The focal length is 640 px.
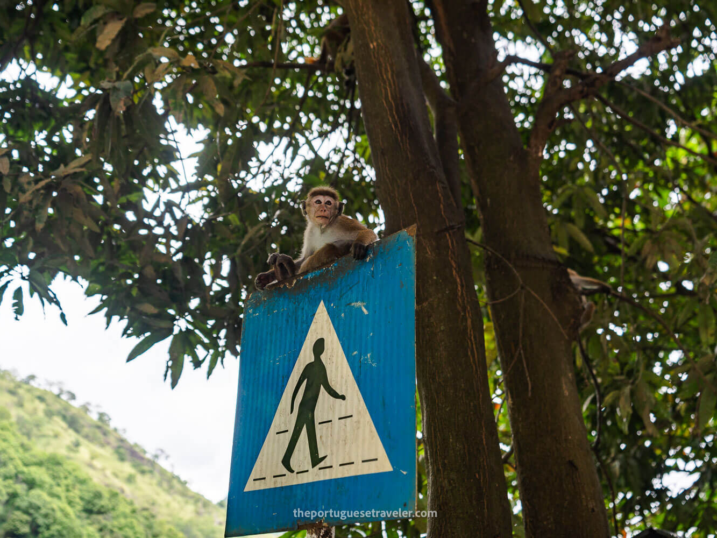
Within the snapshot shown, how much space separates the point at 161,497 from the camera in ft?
48.7

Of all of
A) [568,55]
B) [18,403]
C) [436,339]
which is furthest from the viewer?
[18,403]

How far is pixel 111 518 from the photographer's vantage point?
12975 millimetres

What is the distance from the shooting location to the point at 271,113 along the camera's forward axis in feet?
13.1

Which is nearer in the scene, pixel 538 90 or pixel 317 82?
pixel 317 82

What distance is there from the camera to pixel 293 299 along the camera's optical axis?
1.86m

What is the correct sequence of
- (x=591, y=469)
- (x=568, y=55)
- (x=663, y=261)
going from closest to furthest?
(x=591, y=469) → (x=568, y=55) → (x=663, y=261)

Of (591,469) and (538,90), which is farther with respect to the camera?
(538,90)

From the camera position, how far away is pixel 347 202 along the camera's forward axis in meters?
4.34

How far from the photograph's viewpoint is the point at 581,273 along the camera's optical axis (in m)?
5.26

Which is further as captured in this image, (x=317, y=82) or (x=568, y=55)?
(x=317, y=82)

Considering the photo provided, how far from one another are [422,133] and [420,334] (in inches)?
33.1

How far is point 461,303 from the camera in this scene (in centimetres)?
220

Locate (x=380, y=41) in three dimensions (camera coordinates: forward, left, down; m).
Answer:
(2.69, -0.09, -0.95)

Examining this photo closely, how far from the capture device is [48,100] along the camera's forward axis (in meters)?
4.06

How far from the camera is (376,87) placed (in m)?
2.59

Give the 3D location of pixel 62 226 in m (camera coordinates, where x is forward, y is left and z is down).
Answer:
(3.20, 1.47, -0.21)

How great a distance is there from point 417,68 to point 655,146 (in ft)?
13.2

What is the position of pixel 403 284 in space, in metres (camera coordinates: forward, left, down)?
(1.58, -0.11, 0.04)

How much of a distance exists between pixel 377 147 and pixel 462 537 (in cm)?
144

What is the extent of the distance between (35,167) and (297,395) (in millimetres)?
2572

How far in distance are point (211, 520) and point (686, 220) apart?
13.9 m

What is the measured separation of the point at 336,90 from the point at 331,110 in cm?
21
